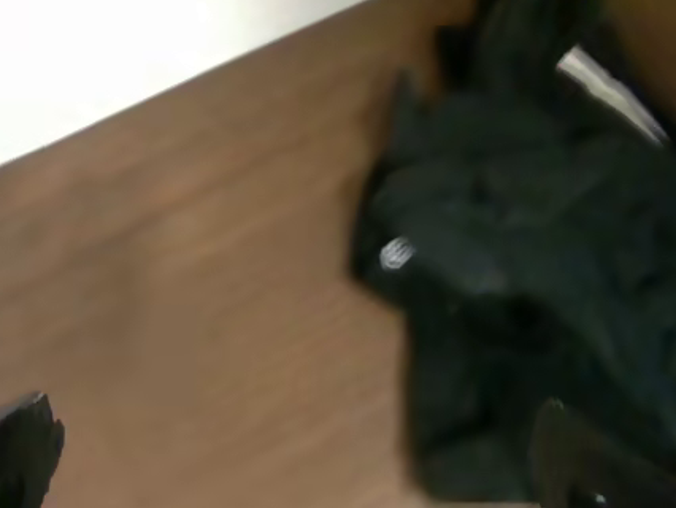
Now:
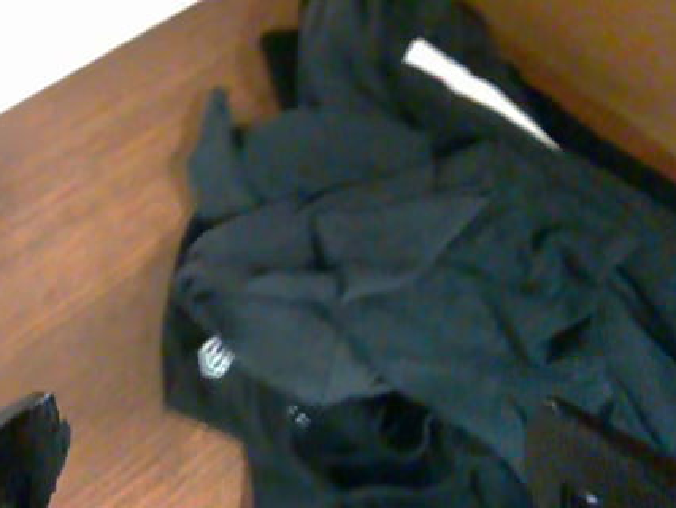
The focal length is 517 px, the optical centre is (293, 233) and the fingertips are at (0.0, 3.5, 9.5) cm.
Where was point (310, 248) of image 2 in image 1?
[474, 190]
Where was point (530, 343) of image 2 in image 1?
[623, 280]
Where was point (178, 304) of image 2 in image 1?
[370, 215]
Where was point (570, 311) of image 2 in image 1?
[655, 262]
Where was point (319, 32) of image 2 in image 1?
[498, 45]
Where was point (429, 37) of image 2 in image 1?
[584, 45]
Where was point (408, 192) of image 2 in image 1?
[547, 161]
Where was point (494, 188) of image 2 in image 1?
[611, 166]
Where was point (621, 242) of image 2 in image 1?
out of view
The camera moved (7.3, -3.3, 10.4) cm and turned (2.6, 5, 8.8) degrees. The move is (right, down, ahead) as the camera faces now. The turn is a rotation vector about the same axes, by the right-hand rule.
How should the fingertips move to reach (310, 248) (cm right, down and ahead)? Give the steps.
Same point in image 1: (474, 190)
Lens distortion: small
Without the rotation = (474, 190) rotated by (-2.6, -5, -8.8) degrees = (418, 191)
Shift in x = 418 - 310 = 108 px
Pixels from centre = 418 - 293 = 125 px
Depth = (focal length × move right - pixels from centre × move ahead) / shift = (517 × 7.3 - 125 × 10.4) / 108 = (3774.1 - 1300) / 108 = 2474.1 / 108 = 22.9 cm
Right of the camera = (x - centre x) × depth / focal length = (310 - 293) × 22.9 / 517 = 0.8 cm
Down from the camera = (y - centre y) × depth / focal length = (248 - 233) × 22.9 / 517 = 0.7 cm
Offset = (right, down, depth) - fingertips = (0.8, 0.7, 22.9) - (0.0, 3.5, 9.5) = (0.8, -2.8, 13.4) cm
Between the fingers? no
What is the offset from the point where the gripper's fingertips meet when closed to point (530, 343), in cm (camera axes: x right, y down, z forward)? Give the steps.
Same point in image 1: (623, 280)
Lens distortion: small
Without the rotation = (623, 280) rotated by (-2.6, -5, -8.8) degrees = (568, 255)
Shift in y = 255 - 343 = -88 px
Pixels from centre = 255 - 233 = 22 px
Depth = (focal length × move down - pixels from centre × move ahead) / shift = (517 × (-3.3) - 22 × 10.4) / (-88) = (-1706.1 - 228.8) / (-88) = -1934.9 / (-88) = 22.0 cm
Right of the camera = (x - centre x) × depth / focal length = (530 - 293) × 22.0 / 517 = 10.1 cm
Down from the camera = (y - centre y) × depth / focal length = (343 - 233) × 22.0 / 517 = 4.7 cm
Offset = (right, down, depth) - fingertips = (10.1, 4.7, 22.0) - (0.0, 3.5, 9.5) = (10.1, 1.2, 12.5) cm
Between the fingers? no
